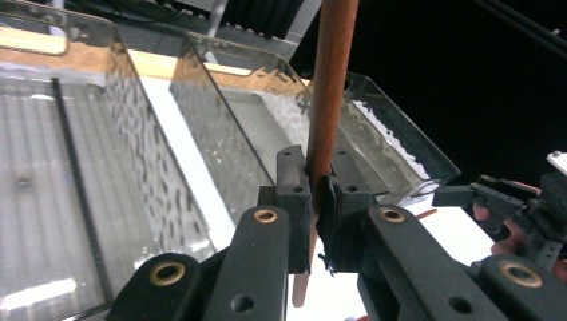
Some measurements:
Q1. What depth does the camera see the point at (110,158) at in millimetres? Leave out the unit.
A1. 260

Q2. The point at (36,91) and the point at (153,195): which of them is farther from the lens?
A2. point at (36,91)

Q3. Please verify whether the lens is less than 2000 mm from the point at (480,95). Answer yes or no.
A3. Yes

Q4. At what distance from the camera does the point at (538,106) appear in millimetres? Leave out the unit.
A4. 926

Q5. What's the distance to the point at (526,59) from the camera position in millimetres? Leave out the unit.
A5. 942

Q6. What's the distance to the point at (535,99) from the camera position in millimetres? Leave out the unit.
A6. 930

